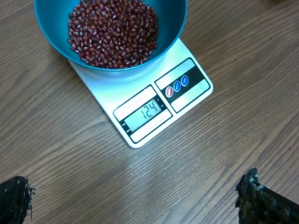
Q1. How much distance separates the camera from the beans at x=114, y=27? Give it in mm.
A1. 278 mm

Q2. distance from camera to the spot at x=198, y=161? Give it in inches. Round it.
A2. 13 in

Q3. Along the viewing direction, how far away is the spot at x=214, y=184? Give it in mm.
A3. 318 mm

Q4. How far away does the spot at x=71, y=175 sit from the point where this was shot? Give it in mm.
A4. 293 mm

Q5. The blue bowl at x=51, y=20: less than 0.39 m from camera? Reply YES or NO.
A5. YES

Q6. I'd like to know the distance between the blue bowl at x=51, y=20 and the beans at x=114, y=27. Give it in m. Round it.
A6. 0.08 m

